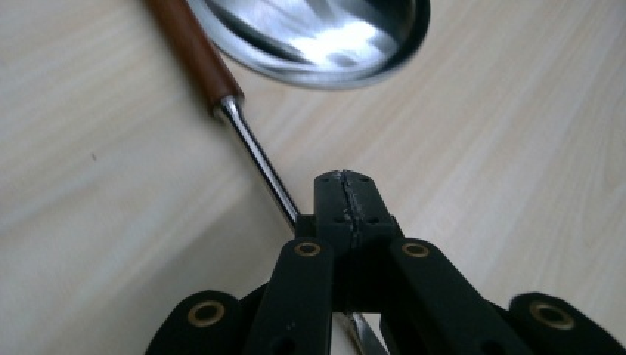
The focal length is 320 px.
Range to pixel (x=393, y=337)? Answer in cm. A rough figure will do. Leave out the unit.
7

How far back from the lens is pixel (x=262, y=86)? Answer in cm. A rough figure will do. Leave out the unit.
16

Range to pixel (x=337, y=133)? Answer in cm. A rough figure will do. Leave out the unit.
16

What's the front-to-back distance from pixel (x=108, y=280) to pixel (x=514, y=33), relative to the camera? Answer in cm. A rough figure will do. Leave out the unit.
9

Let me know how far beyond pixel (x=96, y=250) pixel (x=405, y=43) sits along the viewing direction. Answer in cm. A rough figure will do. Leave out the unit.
6

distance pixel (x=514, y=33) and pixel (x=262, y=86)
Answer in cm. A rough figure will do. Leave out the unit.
18

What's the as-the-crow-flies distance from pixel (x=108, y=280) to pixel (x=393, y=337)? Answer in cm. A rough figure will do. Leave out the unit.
10

